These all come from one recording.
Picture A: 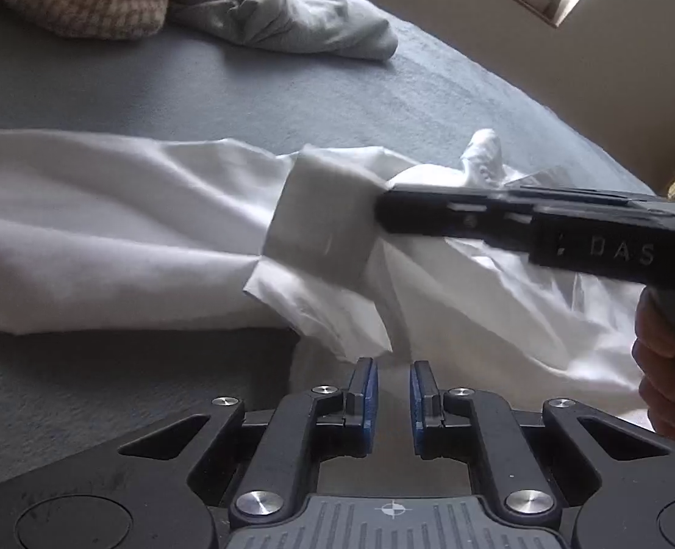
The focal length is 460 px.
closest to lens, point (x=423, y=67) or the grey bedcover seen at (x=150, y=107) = The grey bedcover seen at (x=150, y=107)
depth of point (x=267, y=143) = 0.305 meters
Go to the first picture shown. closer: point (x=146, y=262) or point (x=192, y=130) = Point (x=146, y=262)
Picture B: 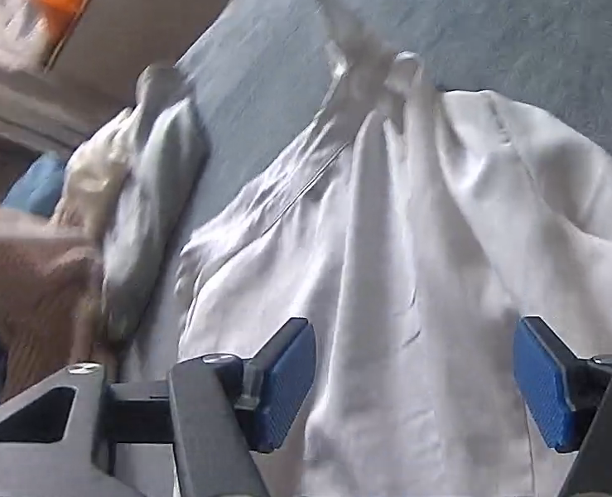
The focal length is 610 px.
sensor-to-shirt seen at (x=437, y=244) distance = 0.311 meters
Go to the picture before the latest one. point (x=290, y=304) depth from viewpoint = 0.155 meters
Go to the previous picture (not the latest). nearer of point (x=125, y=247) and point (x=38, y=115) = Point (x=125, y=247)
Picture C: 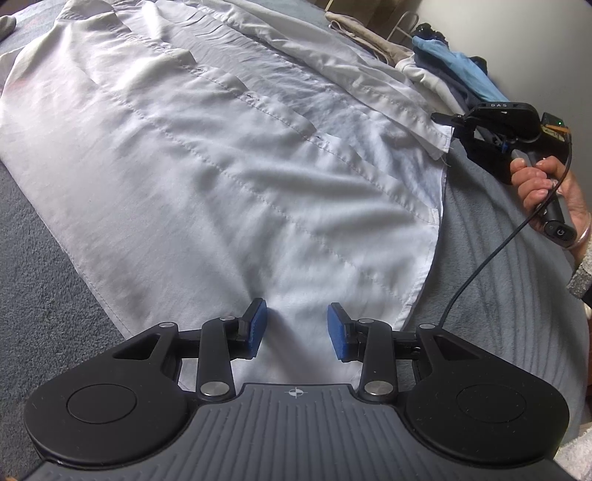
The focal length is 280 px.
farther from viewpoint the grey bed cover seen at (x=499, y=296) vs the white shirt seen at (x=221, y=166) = The grey bed cover
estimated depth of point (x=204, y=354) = 0.076 meters
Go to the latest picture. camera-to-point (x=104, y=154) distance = 0.147 meters
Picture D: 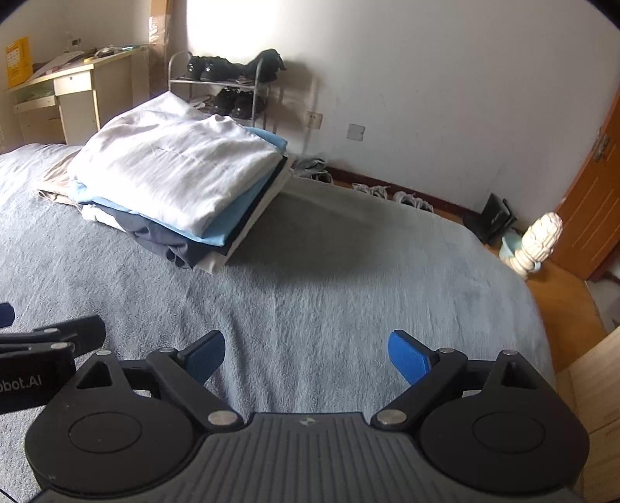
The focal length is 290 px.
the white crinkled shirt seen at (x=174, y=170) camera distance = 0.309 meters
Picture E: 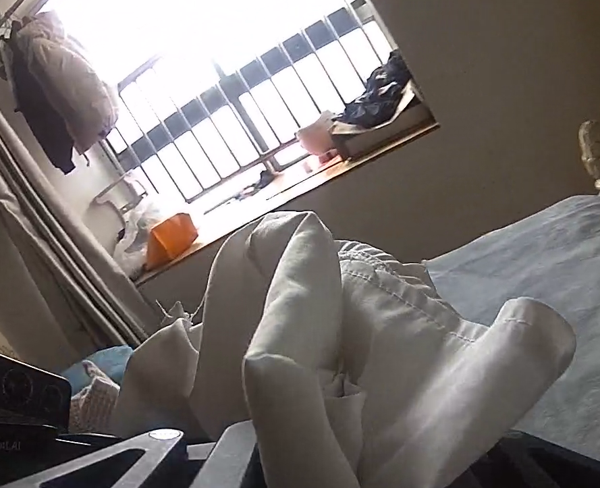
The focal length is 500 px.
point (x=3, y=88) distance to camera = 2.031 meters
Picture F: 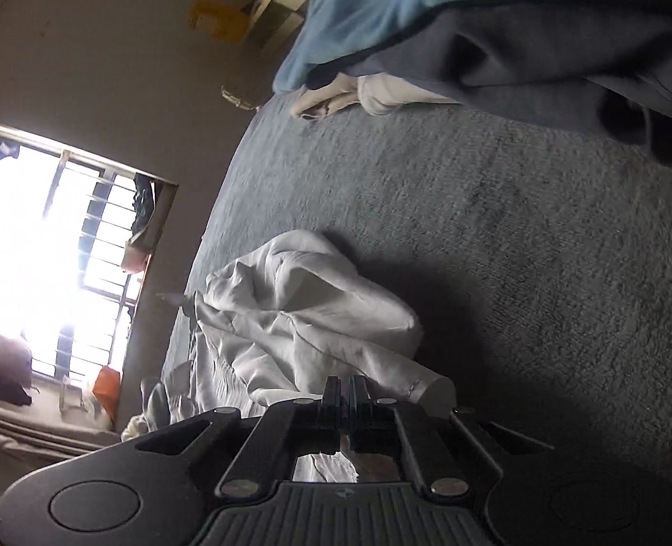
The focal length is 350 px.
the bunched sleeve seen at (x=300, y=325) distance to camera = 0.186 meters
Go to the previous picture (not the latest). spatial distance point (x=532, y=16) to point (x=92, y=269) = 1.904 meters
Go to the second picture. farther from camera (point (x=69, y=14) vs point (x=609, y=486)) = Point (x=69, y=14)
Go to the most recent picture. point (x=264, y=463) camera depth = 0.062 meters
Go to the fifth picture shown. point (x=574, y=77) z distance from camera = 1.389 meters
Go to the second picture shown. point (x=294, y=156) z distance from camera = 0.531 meters
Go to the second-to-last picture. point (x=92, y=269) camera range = 1.983 meters
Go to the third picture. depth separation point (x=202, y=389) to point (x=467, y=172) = 0.291 meters
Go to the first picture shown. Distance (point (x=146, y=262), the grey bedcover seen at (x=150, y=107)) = 0.154 meters
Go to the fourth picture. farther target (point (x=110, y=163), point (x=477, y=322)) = Point (x=477, y=322)
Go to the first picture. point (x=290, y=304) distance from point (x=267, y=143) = 0.183 meters
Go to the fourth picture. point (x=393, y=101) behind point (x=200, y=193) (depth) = 0.889 meters
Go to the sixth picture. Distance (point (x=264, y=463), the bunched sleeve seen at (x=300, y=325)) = 0.125 meters
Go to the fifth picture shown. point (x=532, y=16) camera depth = 1.355 meters
